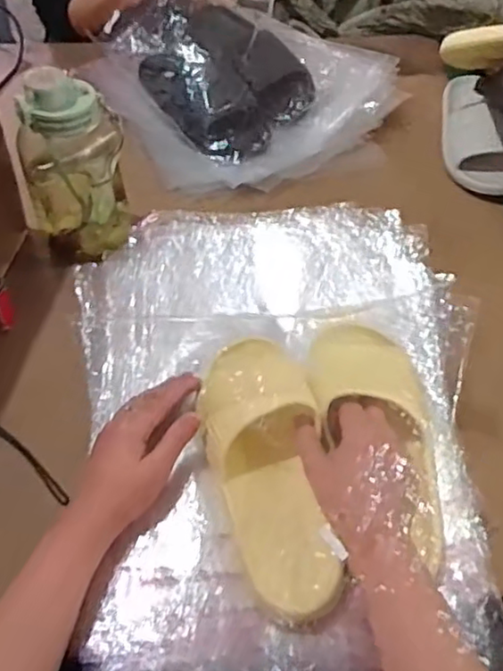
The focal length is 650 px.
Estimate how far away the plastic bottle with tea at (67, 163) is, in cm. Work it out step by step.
Edge pixels: (58, 67), (82, 262)
Real size across the line of sight ≈ 21.7 cm
Apparent size = √((82 - 58)² + (262 - 67)²) = 196 px
Depth = focal length · real size / apparent size = 650 · 21.7 / 196 = 72.0 cm
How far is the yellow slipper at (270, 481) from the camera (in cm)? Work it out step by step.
Edge pixels: (242, 340), (301, 622)
Real size across the line of sight ≈ 24.7 cm
Apparent size = √((301 - 242)² + (622 - 340)²) = 288 px
Depth = focal length · real size / apparent size = 650 · 24.7 / 288 = 55.7 cm
